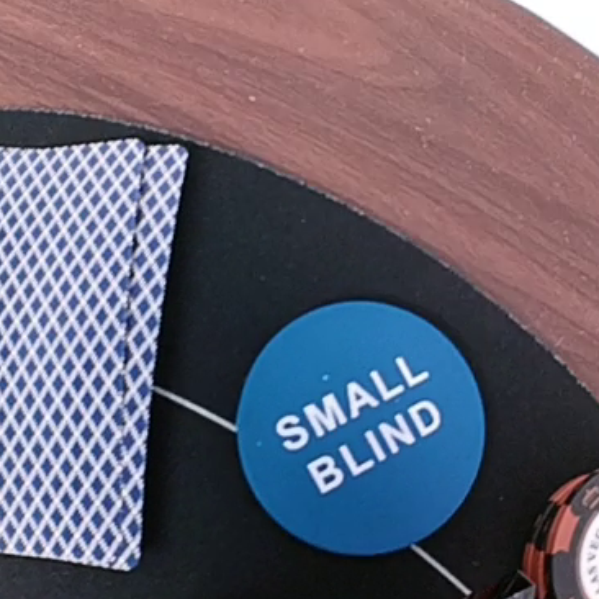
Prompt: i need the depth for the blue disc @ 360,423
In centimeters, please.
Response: 10.4 cm

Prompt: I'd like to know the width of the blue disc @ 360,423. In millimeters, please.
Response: 48 mm

